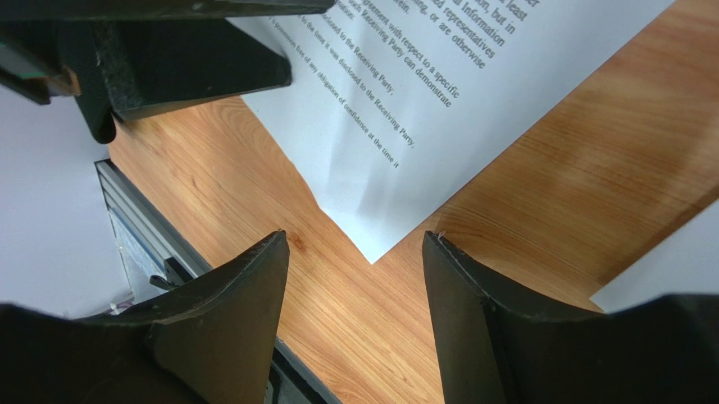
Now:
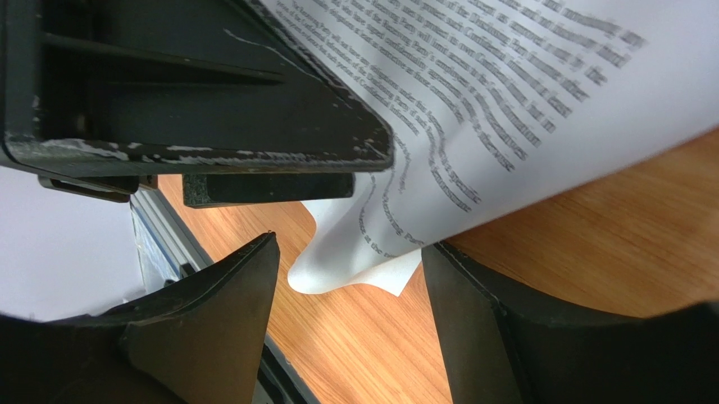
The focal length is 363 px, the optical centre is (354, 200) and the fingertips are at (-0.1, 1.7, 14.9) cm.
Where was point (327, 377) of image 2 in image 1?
[319, 349]
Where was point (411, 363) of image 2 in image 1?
[397, 321]
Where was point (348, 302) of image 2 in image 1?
[332, 271]
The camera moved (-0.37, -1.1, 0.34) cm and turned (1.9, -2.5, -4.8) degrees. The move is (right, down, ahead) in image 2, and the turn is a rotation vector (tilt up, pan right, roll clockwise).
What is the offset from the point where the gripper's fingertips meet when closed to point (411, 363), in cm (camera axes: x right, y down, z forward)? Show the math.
Match in image 1: (397, 321)
Lens distortion: small
With the camera's turn undone = (397, 321) rotated by (-1.9, 2.5, 4.8) degrees = (403, 339)
Shift in y = 339 - 363 = -24 px
Pixels from centre = 339 - 200 = 139 px
Depth = (focal length * move down - pixels from centre * move ahead) / shift = (363 * (-1.1) - 139 * 0.34) / (-24) = (-399.3 - 47.26) / (-24) = -446.56 / (-24) = 18.6 cm
Right of the camera = (x - centre x) * depth / focal length = (411 - 354) * 18.6 / 363 = 2.9 cm
Down from the camera = (y - centre y) * depth / focal length = (363 - 200) * 18.6 / 363 = 8.4 cm
From the fingertips = (right, down, depth) - fingertips = (2.9, 8.4, 18.6) - (-0.1, 1.7, 14.9) = (3.0, 6.7, 3.7) cm
Between the fingers? no
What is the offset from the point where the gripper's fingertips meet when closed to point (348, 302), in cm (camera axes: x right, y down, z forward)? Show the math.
Match in image 1: (332, 271)
Lens distortion: small
With the camera's turn undone = (332, 271) rotated by (-1.9, 2.5, 4.8) degrees = (341, 282)
Shift in y = 282 - 302 = -20 px
Pixels from centre = 282 - 200 = 82 px
Depth = (focal length * move down - pixels from centre * move ahead) / shift = (363 * (-1.1) - 82 * 0.34) / (-20) = (-399.3 - 27.88) / (-20) = -427.18 / (-20) = 21.4 cm
Right of the camera = (x - centre x) * depth / focal length = (348 - 354) * 21.4 / 363 = -0.4 cm
Down from the camera = (y - centre y) * depth / focal length = (302 - 200) * 21.4 / 363 = 6.0 cm
From the fingertips = (right, down, depth) - fingertips = (-0.4, 6.0, 21.4) - (-0.1, 1.7, 14.9) = (-0.3, 4.3, 6.5) cm
Between the fingers? no
